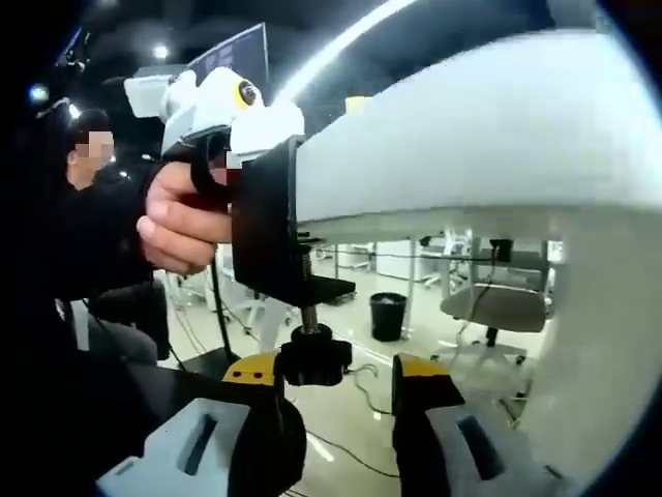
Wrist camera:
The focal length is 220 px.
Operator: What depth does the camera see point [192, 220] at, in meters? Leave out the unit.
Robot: 0.108
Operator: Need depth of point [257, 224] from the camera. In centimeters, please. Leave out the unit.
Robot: 7.8
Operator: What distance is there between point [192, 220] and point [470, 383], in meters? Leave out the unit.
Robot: 1.139
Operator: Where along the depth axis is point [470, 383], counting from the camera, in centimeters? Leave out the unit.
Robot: 74.5
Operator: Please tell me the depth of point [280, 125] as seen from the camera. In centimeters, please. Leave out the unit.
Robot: 8.0
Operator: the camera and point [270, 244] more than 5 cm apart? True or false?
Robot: true
